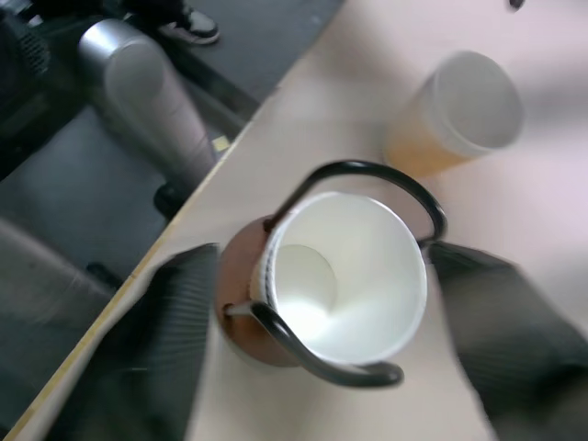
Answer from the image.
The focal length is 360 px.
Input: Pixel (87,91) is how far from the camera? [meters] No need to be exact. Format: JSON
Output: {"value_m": 0.35}
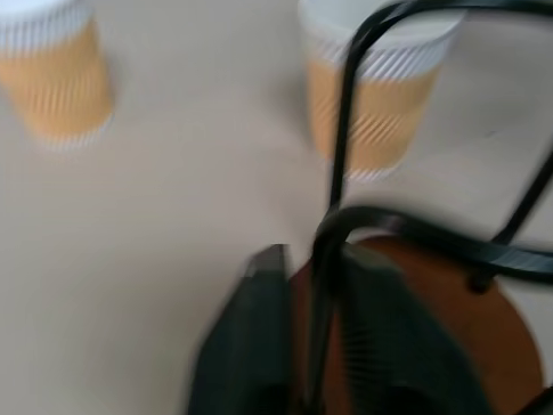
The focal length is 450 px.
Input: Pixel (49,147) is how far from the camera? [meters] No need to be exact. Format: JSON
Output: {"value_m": 0.27}
